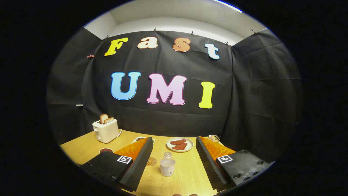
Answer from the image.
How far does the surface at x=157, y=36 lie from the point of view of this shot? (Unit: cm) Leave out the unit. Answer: 74.4
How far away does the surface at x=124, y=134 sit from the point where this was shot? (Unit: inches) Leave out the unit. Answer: 26.3
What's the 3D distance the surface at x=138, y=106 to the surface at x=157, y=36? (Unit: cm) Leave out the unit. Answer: 92.3
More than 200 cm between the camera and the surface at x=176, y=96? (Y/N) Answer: N
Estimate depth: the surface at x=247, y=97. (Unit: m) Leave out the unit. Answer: 0.684
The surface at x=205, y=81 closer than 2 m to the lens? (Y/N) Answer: Y
